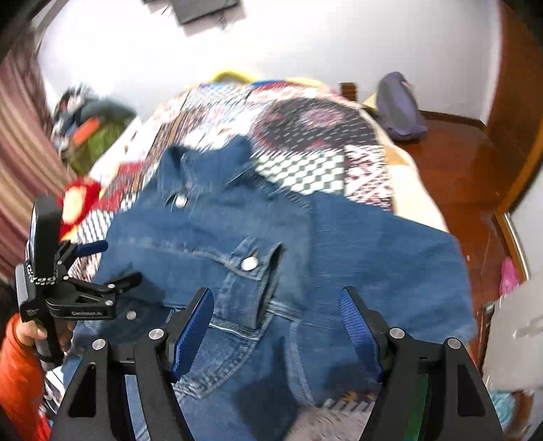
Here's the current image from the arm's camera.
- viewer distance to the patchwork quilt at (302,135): 40.2cm
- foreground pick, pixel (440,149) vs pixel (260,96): Pixel (260,96)
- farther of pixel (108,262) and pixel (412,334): Pixel (108,262)
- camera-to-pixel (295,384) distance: 14.6cm
